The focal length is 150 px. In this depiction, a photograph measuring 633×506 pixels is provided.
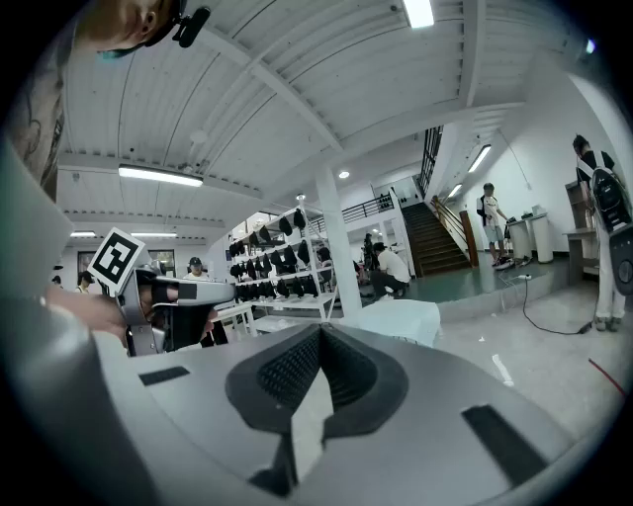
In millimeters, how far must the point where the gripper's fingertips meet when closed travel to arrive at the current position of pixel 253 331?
2007

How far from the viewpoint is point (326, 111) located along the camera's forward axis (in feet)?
4.84

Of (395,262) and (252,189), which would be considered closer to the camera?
(395,262)

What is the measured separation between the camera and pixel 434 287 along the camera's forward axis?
2.19 metres

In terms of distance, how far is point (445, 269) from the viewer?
2.94m

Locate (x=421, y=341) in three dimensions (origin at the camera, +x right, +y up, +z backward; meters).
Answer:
(0.533, -0.472, -0.630)

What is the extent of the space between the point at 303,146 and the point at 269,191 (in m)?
1.21

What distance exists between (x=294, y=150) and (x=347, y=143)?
841 millimetres

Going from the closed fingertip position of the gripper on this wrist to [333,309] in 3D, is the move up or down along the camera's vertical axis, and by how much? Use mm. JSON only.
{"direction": "down", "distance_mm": 908}

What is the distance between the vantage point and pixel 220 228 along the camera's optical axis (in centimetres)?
411.6

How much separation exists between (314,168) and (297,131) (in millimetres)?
655

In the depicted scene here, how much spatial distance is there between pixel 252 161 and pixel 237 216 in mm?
2002

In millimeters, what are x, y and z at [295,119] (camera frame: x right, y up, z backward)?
(-315, 1689, -1538)

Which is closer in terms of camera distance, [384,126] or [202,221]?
[384,126]

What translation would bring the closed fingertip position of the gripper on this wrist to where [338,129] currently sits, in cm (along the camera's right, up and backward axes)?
(27.7, 180.6, -170.6)

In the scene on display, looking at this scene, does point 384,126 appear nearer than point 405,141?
Yes

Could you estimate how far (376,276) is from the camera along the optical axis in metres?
2.15

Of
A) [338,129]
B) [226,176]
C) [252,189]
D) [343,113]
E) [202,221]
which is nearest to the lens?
[343,113]

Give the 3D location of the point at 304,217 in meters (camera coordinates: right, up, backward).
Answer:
(-0.194, 0.413, -1.815)

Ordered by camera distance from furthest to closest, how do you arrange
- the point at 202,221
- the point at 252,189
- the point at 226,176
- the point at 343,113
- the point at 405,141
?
the point at 405,141
the point at 202,221
the point at 252,189
the point at 226,176
the point at 343,113

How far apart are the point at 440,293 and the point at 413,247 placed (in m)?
1.61

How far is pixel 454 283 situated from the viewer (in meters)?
2.02

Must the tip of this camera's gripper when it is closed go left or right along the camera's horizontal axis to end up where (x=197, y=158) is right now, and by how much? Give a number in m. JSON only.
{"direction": "left", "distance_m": 1.799}

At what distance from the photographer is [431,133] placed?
2.77m

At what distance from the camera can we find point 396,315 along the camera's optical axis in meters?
0.86

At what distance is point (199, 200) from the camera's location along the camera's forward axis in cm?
265.6

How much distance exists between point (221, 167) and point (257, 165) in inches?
24.20
